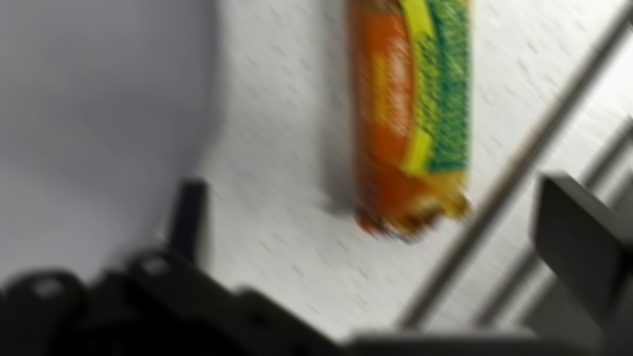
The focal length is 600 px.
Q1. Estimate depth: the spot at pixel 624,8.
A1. I'd estimate 237 millimeters.

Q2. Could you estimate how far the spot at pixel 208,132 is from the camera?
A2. 225 millimeters from the camera.

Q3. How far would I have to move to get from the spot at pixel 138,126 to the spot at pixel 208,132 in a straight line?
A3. About 30 millimeters.

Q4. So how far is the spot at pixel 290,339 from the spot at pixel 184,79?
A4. It's about 157 millimeters.

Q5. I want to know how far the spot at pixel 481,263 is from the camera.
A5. 274 millimeters from the camera.

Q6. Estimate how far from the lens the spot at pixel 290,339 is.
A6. 87 millimeters, roughly.

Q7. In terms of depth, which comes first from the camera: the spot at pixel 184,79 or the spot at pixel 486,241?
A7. The spot at pixel 184,79 is the nearer one.

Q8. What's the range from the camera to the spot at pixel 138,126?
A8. I'd estimate 232 millimeters.

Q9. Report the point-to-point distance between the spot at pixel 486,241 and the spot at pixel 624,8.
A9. Straight line: 106 millimeters.

